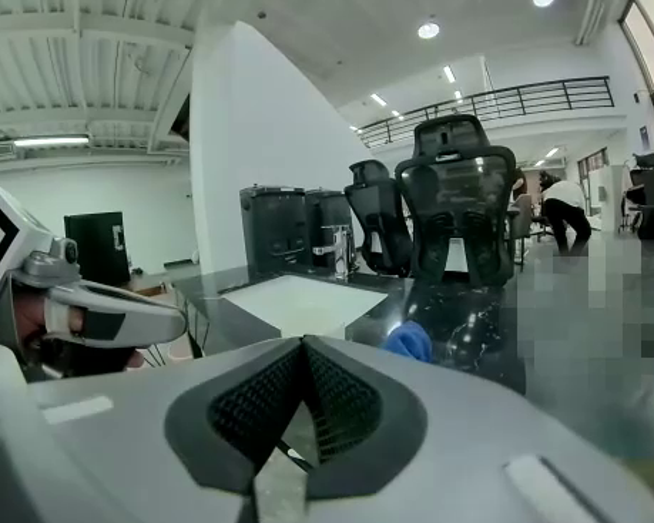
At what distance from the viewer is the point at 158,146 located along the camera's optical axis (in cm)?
271.7

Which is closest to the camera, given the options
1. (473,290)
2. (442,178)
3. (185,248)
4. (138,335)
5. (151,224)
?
(138,335)

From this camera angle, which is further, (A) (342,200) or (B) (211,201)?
(A) (342,200)

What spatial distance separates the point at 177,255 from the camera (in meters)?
3.566

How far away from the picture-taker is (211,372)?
0.065m

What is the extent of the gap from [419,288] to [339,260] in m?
0.274

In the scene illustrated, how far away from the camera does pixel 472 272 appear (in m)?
0.889

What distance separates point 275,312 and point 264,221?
121.6cm

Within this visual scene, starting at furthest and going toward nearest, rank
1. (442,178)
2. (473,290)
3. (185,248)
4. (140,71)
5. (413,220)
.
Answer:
(185,248), (140,71), (413,220), (442,178), (473,290)

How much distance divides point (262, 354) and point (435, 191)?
3.236ft

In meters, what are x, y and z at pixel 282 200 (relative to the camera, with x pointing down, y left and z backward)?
(-0.493, 0.355, -1.656)

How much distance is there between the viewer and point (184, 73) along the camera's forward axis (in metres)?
1.347

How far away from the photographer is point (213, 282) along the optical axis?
29.25 inches

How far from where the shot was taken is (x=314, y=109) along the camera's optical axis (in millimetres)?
2691

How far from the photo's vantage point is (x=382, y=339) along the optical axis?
0.349 metres

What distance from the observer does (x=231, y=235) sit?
4.167ft

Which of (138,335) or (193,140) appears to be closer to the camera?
(138,335)

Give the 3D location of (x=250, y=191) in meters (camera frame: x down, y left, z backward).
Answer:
(-0.523, 0.582, -1.499)

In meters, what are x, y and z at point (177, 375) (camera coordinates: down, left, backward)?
(0.039, 0.047, -0.058)

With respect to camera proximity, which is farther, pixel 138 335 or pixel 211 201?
pixel 211 201

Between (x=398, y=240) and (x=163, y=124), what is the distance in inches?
131.06

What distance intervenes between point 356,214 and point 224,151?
1.078m

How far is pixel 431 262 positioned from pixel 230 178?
4.214ft
